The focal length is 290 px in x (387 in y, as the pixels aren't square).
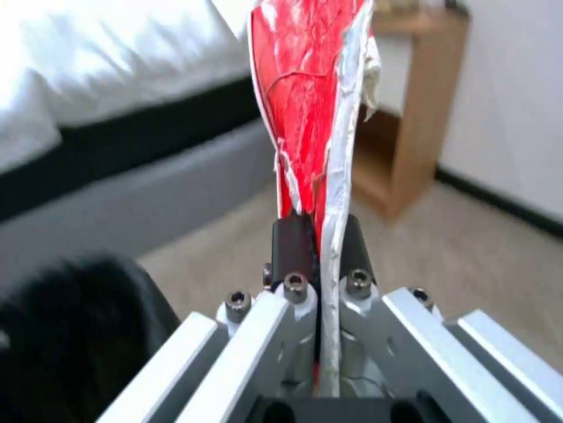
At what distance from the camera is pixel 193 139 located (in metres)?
0.827

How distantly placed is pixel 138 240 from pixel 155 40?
0.401m

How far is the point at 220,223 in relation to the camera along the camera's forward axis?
3.045 ft

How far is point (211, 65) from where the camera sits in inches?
29.92

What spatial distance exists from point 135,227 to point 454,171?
1064mm

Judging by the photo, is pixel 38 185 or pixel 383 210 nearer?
pixel 38 185

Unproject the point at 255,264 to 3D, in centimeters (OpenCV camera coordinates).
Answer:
(-8.0, 11.5, 85.0)

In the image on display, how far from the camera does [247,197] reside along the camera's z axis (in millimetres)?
959

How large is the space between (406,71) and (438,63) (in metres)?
0.099

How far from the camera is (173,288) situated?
78.8 centimetres

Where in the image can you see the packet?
(305, 99)

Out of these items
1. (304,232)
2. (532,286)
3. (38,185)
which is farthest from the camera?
(532,286)

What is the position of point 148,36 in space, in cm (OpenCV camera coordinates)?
(-30.5, -30.0, 64.7)

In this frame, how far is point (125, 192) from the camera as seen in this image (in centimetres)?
74.6

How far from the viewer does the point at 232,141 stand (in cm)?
88.6

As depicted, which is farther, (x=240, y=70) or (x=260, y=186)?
(x=260, y=186)

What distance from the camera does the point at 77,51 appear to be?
0.571m

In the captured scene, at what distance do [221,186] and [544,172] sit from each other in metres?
0.957
